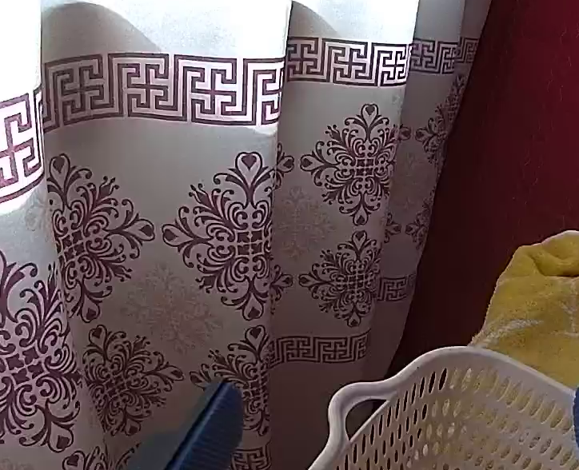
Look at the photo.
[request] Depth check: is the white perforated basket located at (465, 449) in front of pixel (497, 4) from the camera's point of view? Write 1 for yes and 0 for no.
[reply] 1
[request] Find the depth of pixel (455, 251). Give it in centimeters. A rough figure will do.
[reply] 96
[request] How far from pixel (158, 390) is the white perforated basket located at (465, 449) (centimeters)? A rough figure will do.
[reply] 34
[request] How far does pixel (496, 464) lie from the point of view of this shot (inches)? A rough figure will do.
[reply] 9
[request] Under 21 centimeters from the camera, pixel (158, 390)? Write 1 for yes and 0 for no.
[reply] 0
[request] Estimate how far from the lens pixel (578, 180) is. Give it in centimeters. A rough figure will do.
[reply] 77
